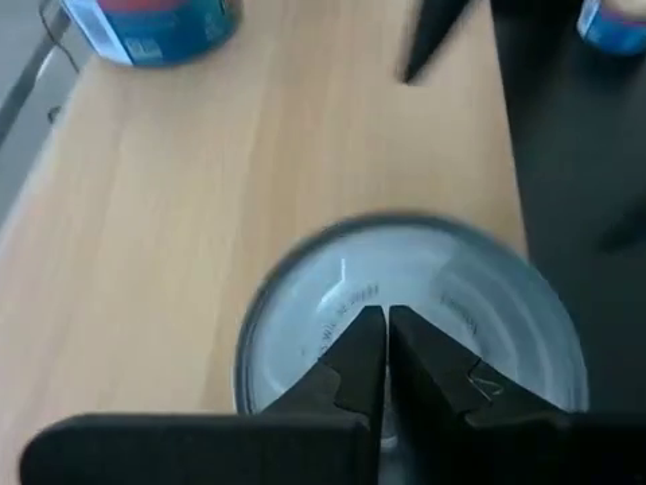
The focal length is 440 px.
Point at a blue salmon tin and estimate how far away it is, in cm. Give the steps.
Pixel: (144, 33)
Opposite edges: (84, 33), (232, 33)
Apparent size = 232 − 84 = 148 px
Real size ≈ 6.3 cm
Depth = focal length × real size / apparent size = 440 × 6.3 / 148 = 18.7 cm
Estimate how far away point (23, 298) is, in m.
0.149
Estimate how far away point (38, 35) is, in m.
1.753
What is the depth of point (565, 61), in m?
0.418
